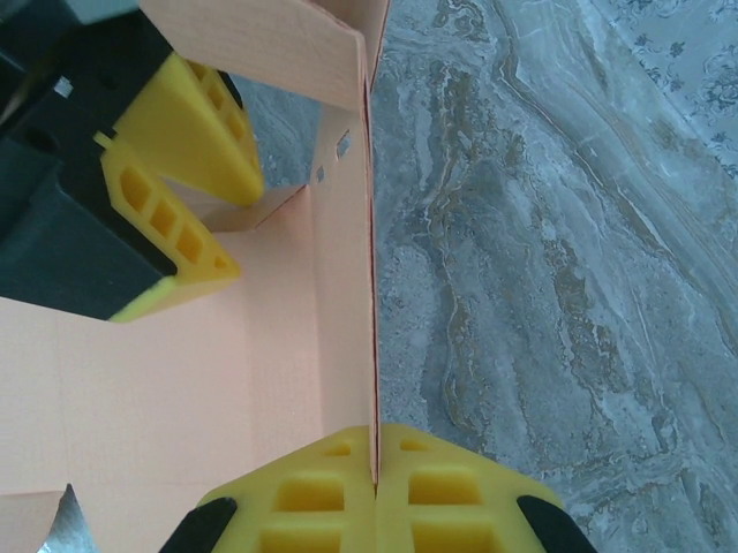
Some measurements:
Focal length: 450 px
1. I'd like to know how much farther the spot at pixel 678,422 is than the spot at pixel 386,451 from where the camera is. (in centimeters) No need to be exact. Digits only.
25
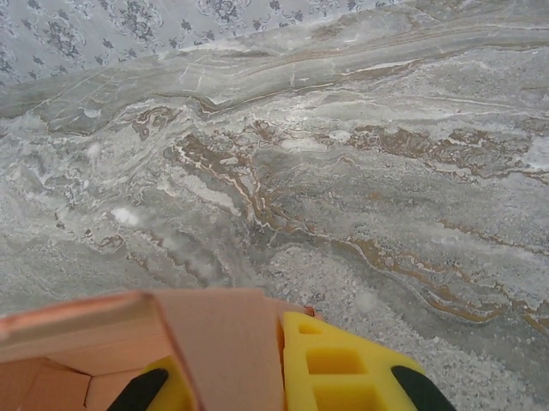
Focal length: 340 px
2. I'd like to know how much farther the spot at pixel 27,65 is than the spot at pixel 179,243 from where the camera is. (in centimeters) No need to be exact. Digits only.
23
